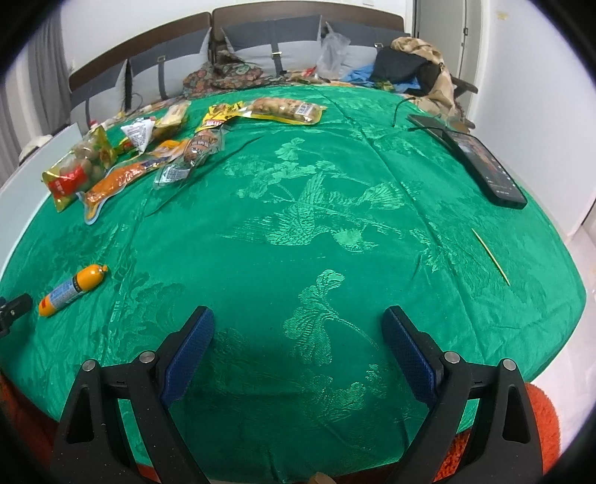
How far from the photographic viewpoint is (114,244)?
0.509 feet

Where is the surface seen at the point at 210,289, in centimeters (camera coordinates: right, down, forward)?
(-5.1, 2.6, 12.9)

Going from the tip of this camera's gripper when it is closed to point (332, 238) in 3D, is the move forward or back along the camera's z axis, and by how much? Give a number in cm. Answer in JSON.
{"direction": "forward", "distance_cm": 2.4}

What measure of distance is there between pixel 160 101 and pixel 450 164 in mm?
1435

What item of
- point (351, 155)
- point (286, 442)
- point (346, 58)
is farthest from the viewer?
point (346, 58)

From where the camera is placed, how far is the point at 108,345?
10.0cm

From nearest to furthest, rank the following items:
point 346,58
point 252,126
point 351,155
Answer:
1. point 351,155
2. point 252,126
3. point 346,58

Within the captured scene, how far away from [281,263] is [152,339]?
9.3cm

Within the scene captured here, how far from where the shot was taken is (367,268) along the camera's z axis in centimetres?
13.6

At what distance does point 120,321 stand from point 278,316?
4.13 inches

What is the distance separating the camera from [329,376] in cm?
9.7

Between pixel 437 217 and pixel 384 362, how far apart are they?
0.129 metres

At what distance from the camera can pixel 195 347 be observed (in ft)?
0.282

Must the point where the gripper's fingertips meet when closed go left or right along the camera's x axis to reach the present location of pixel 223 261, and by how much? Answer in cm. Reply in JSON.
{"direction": "left", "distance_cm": 4.7}

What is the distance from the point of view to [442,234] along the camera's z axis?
0.153 meters

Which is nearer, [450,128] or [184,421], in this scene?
[184,421]

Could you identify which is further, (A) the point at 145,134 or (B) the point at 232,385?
(A) the point at 145,134

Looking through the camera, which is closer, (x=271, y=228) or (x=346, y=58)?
(x=271, y=228)

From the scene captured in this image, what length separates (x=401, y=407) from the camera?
0.082 m

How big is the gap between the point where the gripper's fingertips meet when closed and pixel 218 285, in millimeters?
49

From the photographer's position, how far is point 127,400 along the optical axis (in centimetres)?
8.0

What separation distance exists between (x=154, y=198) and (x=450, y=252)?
0.863 feet

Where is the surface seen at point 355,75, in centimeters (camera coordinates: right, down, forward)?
(33.7, -94.5, 98.1)

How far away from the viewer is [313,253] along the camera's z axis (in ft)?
0.475

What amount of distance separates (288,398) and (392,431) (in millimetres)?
53

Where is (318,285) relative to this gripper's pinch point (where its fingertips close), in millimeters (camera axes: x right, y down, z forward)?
(12, -14, 1)

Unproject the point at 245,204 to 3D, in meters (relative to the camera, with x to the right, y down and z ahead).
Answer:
(-0.039, -0.033, 0.179)
